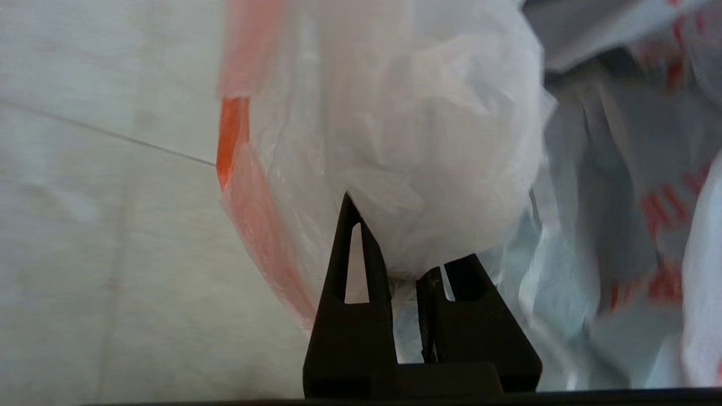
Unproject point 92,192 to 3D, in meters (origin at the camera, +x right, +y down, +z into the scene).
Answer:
(-0.277, -0.016, 0.375)

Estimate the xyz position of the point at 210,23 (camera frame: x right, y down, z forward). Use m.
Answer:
(-0.133, -0.163, 0.323)

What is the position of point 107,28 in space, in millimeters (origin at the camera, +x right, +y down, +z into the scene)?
(-221, -156, 316)

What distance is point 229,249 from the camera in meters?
0.419

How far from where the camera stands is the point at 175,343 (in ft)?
1.526

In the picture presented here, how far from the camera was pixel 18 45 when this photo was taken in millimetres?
316

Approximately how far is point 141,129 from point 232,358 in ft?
1.013

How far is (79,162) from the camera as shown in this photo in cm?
36.2

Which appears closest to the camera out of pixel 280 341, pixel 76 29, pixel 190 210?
pixel 76 29

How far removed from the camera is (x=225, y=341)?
1.551 feet

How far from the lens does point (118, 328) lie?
44.6 cm

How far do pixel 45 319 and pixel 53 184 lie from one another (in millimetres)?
179

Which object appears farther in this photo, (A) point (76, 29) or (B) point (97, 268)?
(B) point (97, 268)

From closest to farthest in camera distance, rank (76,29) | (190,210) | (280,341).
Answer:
(76,29) < (190,210) < (280,341)

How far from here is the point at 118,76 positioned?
333 mm

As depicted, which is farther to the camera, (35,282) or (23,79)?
(35,282)

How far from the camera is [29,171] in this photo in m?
0.360

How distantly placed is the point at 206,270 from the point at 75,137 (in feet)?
0.611

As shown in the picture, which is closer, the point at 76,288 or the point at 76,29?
the point at 76,29

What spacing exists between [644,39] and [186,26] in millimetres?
334

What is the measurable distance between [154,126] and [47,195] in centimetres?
13.9

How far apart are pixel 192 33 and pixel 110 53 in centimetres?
7.5

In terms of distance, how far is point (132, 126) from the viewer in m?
0.352
